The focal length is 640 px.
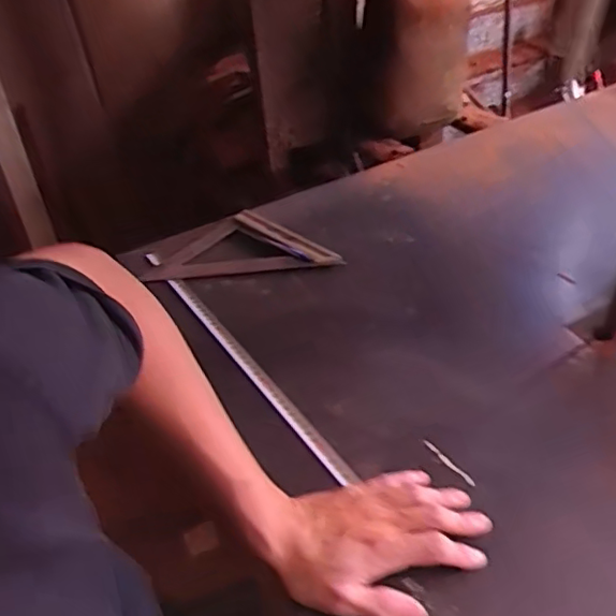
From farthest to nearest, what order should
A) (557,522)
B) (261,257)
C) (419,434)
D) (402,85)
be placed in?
(402,85), (261,257), (419,434), (557,522)

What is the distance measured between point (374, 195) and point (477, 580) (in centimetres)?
55.0

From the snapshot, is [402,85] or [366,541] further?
[402,85]

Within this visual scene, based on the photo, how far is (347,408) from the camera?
2.024 ft

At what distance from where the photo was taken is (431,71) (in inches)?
41.68

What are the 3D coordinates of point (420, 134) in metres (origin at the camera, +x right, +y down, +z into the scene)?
(0.208, -0.321, 1.183)

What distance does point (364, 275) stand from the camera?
76.9cm

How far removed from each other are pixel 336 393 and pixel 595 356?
272 mm

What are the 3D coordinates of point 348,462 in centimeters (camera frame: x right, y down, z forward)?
(3.7, 14.1, 58.3)

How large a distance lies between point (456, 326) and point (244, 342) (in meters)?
0.234

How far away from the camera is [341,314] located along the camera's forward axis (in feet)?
2.343

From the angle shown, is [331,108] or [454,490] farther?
[331,108]

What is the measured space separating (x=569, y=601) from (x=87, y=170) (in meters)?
1.343

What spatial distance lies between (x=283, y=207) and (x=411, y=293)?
0.254 metres

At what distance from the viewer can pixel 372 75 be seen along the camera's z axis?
3.540ft

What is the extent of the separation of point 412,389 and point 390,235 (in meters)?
0.262

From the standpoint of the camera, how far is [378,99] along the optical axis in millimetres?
1069

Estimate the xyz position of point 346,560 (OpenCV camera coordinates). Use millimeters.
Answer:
(28, 186, 470)

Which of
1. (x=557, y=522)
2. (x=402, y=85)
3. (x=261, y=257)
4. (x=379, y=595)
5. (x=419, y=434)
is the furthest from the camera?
(x=402, y=85)

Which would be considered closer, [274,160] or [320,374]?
[320,374]

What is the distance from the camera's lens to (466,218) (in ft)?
2.845

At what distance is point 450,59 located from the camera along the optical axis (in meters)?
1.080

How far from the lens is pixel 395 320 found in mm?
709
